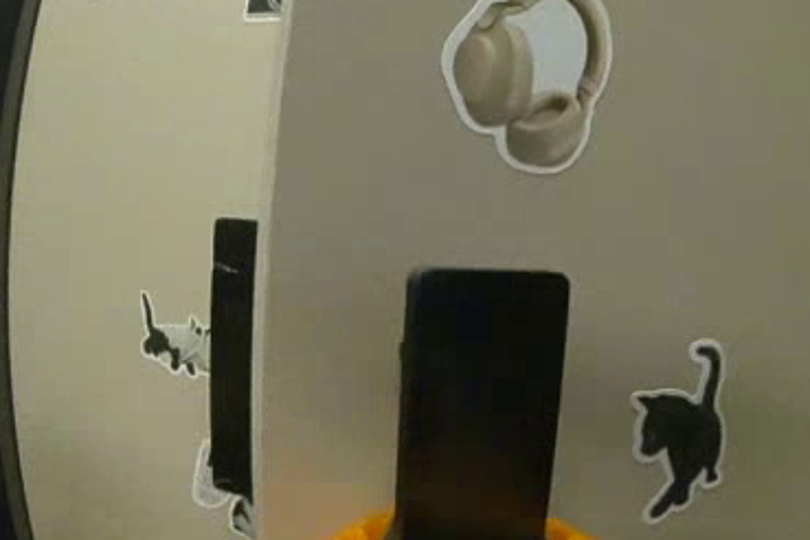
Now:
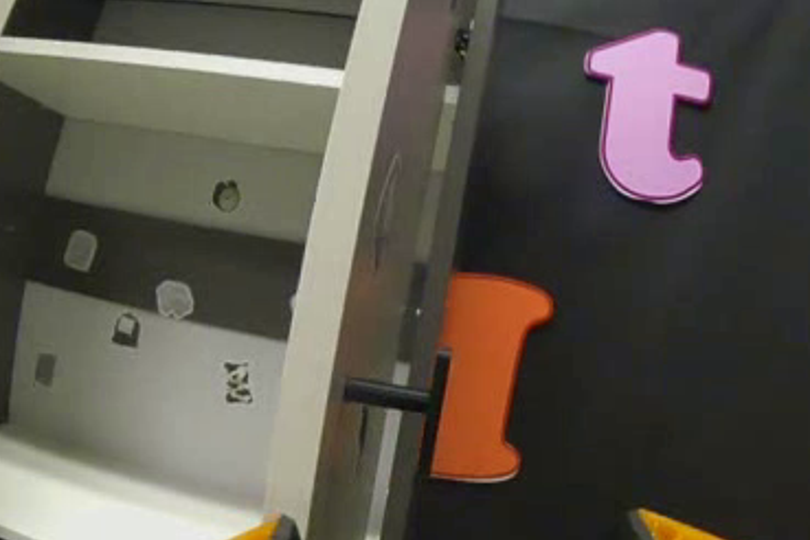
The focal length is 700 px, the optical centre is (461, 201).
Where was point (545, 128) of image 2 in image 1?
out of view
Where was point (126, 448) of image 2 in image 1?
hidden
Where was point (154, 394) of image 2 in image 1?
hidden
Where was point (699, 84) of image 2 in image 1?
out of view
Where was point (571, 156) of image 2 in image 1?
out of view
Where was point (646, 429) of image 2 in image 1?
out of view
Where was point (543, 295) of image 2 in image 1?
out of view
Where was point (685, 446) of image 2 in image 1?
out of view
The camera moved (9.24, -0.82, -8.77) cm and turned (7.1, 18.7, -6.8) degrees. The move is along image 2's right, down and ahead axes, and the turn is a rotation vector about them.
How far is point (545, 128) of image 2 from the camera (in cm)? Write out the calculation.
In image 1: out of view, so can't triangulate
Depth by eye ~ 67.4 cm
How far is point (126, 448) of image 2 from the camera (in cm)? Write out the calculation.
In image 1: hidden, so can't triangulate
Depth by eye ~ 54.3 cm
